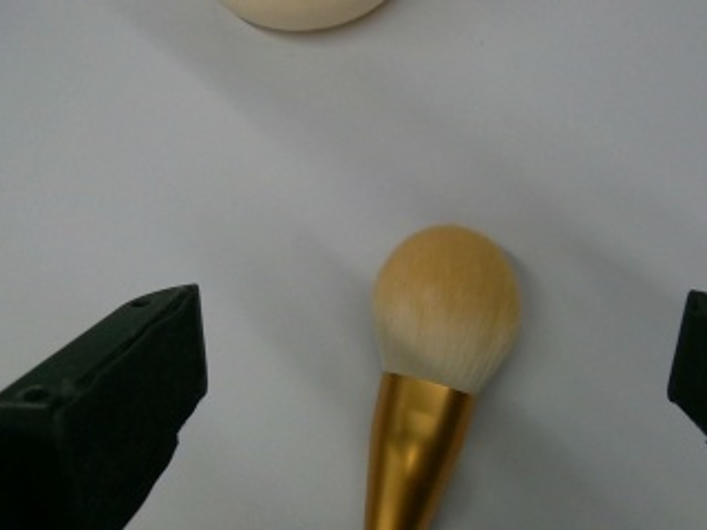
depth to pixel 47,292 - 19.4 centimetres
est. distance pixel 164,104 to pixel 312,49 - 6.9 centimetres
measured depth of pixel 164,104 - 21.5 centimetres
